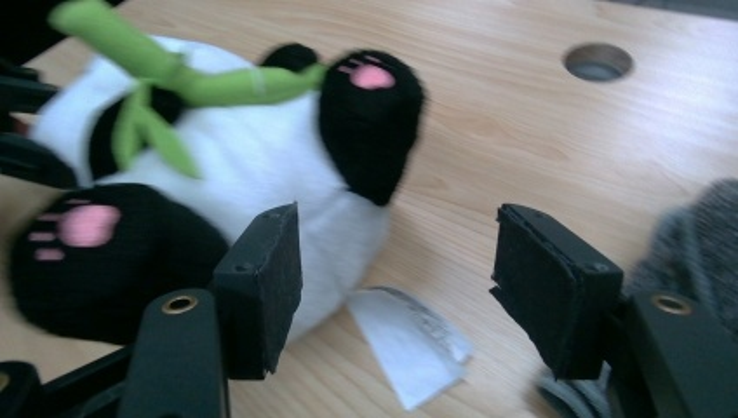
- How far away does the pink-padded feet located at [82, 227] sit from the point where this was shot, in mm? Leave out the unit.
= 106
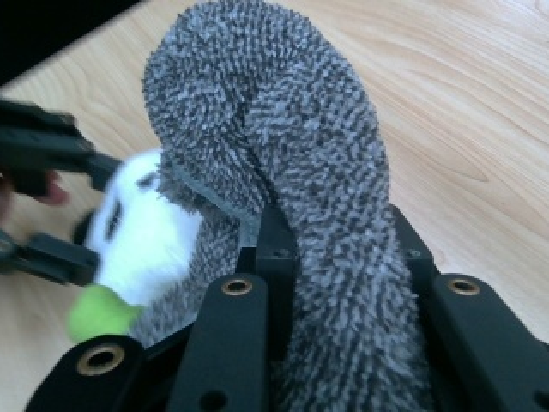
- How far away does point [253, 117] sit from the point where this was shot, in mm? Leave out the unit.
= 99
